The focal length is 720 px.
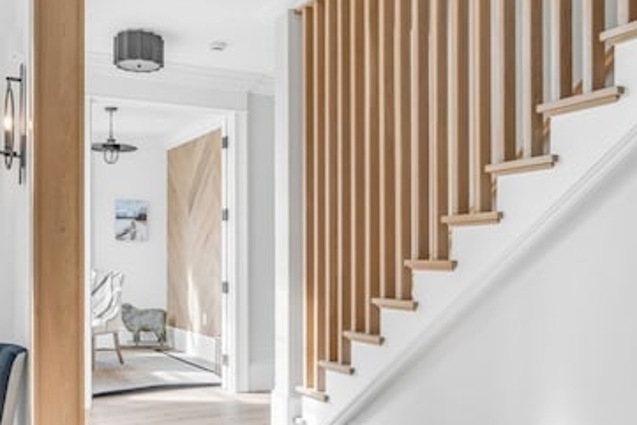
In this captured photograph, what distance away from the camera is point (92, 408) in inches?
194

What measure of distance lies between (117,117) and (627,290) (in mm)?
6034

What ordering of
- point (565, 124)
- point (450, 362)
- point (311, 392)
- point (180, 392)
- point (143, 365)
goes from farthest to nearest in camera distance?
1. point (143, 365)
2. point (180, 392)
3. point (311, 392)
4. point (450, 362)
5. point (565, 124)

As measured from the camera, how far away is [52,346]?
270 cm

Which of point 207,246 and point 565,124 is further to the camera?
point 207,246

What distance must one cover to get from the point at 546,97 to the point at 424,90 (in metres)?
0.58

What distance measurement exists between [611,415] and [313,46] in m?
2.52

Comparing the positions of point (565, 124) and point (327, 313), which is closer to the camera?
point (565, 124)

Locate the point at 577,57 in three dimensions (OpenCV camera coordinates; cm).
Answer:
(98, -58, 293)

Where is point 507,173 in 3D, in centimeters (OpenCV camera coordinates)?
(66, -13, 266)

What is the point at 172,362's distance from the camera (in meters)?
7.19

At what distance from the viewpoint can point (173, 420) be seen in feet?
15.1

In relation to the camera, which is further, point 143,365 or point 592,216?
point 143,365

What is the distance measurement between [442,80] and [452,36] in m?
0.19

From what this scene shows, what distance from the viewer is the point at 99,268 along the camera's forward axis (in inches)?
328

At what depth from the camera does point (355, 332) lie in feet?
11.4

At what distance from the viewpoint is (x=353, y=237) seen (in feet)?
12.1

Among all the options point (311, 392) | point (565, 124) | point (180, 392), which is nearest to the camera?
point (565, 124)

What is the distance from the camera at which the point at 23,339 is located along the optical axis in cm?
310

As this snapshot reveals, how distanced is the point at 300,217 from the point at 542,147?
1643mm

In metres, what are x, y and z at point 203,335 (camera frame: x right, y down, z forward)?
(-1.24, 1.33, 7.59)

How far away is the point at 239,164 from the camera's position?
5.76 metres

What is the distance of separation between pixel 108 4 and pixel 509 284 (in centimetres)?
283
